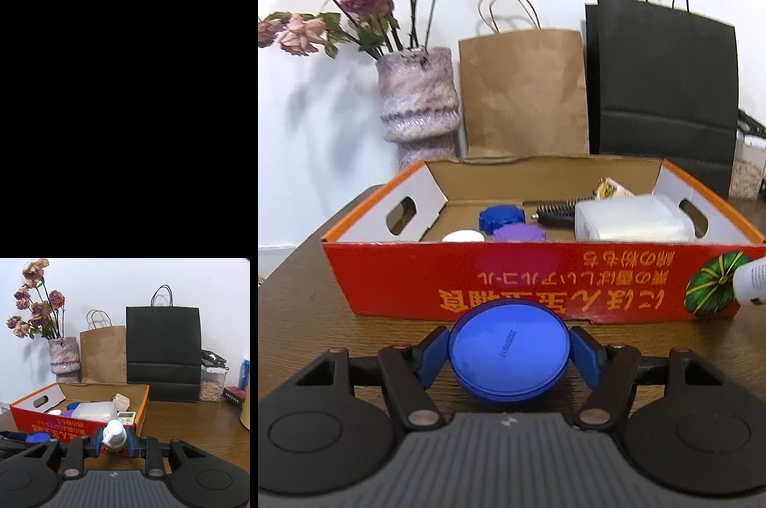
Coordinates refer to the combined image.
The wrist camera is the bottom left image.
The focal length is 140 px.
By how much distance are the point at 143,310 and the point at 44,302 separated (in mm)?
358

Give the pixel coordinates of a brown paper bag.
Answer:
(103,354)

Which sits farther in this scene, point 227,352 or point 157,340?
point 227,352

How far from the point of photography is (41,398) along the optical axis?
413 millimetres

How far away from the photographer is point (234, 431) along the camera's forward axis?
0.878 feet

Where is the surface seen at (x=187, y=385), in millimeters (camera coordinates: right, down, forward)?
(212, 4, 450)

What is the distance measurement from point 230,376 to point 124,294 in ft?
1.884

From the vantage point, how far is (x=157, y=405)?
44.6 cm

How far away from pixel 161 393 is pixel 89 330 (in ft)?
1.241

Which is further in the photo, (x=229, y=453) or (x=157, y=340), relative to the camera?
(x=157, y=340)

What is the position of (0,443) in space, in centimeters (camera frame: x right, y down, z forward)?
(-15.4, 7.0, 11.3)

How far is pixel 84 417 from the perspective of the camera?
263 mm

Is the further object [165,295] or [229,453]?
[165,295]

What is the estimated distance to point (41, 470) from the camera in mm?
47

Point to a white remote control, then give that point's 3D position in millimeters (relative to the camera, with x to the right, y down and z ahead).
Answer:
(126,416), at (4, 85, 353)

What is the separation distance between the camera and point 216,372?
0.415m

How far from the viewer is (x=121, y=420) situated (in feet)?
1.041

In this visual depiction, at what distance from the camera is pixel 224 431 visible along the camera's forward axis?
0.276 m

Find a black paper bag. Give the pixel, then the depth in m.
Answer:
(163,352), 0.451 m

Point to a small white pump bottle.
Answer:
[114, 431]

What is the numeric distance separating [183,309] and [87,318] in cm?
40.5
